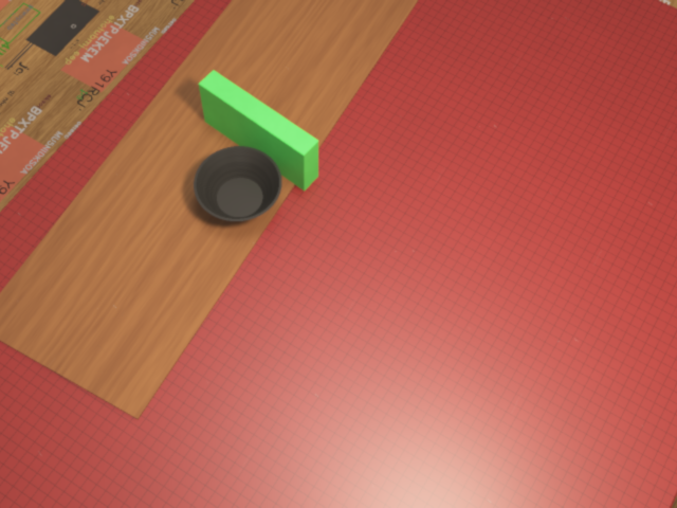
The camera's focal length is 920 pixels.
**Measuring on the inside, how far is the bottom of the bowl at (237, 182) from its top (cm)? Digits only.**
3

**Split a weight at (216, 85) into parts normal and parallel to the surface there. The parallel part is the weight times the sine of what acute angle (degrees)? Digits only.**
0

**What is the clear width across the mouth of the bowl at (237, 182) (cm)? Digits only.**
9

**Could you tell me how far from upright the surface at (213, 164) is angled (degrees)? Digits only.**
33

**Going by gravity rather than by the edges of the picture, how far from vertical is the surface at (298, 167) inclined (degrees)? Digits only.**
0

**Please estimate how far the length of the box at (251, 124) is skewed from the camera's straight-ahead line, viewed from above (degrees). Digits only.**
55

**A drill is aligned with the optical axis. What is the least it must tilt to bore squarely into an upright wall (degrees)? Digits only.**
62

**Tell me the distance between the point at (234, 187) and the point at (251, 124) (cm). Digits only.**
8

